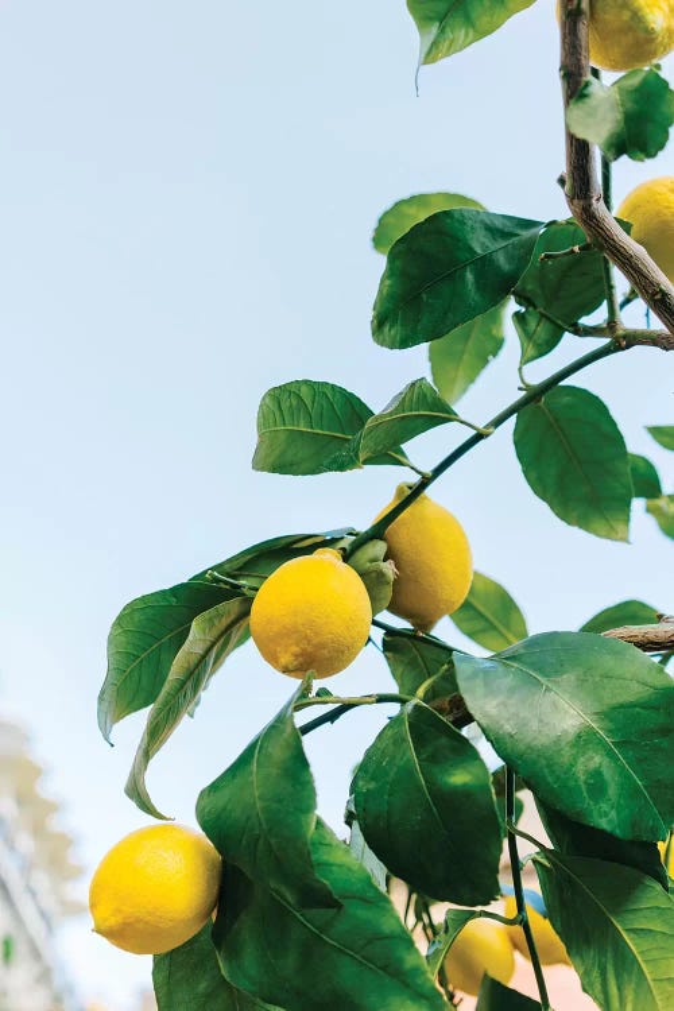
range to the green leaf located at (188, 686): 70.9 centimeters
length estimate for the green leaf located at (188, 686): 11.1 centimeters
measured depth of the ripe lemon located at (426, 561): 73.7 centimeters
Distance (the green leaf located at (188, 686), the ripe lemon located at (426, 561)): 13.8 centimeters
